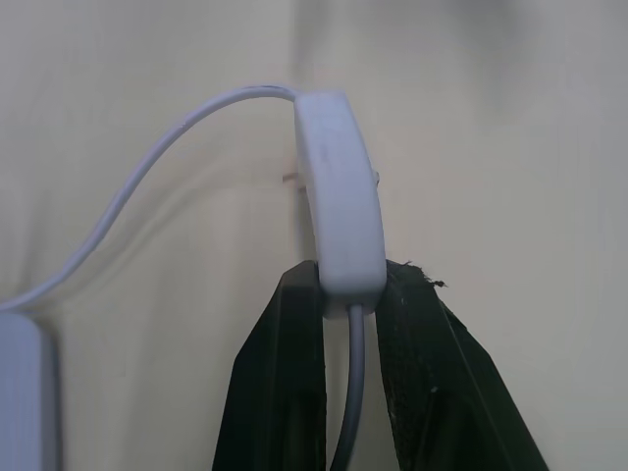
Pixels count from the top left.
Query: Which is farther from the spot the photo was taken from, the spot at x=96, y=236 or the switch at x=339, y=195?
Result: The spot at x=96, y=236
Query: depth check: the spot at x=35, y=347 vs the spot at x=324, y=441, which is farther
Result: The spot at x=35, y=347
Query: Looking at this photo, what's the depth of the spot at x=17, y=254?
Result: 15.3 cm
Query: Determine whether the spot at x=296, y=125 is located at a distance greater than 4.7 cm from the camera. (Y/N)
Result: Y
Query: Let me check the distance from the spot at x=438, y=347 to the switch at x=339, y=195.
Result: 3.6 cm
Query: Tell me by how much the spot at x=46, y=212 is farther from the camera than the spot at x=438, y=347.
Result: 9.6 cm
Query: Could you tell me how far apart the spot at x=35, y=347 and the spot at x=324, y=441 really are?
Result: 10.5 cm
